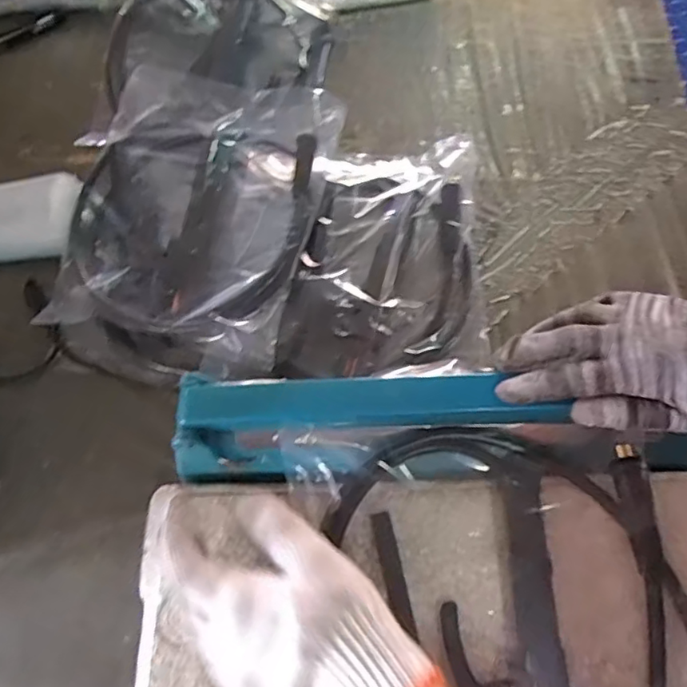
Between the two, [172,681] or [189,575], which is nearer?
[189,575]

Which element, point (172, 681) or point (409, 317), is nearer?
point (172, 681)

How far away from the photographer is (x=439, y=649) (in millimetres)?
365

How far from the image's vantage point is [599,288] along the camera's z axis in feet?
1.789

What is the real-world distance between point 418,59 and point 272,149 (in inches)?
8.68

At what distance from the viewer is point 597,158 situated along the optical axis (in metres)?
0.605

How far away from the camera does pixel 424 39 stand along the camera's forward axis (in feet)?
2.287

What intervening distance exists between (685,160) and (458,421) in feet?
1.351

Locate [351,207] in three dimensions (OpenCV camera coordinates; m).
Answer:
(0.008, -0.137, 0.586)

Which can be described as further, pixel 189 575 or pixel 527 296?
pixel 527 296

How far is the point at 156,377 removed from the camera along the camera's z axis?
1.702ft

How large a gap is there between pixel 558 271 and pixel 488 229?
0.078m

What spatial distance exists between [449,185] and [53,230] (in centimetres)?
38.7

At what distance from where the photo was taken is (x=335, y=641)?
0.279 m

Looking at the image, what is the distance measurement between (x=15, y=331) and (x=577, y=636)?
538 millimetres

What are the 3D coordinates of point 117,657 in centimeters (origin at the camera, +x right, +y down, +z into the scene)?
(-16.8, 23.3, 43.4)

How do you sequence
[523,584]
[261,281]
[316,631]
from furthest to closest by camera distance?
[261,281], [523,584], [316,631]

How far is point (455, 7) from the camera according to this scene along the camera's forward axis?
71.9 centimetres

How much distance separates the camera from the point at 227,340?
1.613 feet

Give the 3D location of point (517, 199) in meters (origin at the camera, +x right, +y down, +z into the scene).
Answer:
(0.175, -0.145, 0.589)

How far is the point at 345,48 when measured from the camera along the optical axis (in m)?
0.696

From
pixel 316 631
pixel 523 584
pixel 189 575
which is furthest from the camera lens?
pixel 523 584

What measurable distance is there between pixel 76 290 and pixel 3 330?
102 mm
